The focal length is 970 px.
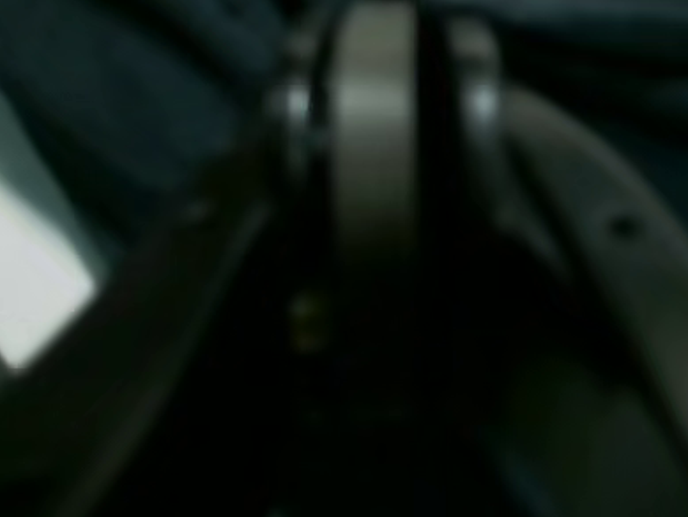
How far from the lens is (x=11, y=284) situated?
20.1 cm

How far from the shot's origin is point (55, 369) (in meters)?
0.071

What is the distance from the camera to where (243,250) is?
8.5cm

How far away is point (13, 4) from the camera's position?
0.652ft

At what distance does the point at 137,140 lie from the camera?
0.189 meters

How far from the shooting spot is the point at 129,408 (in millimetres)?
67
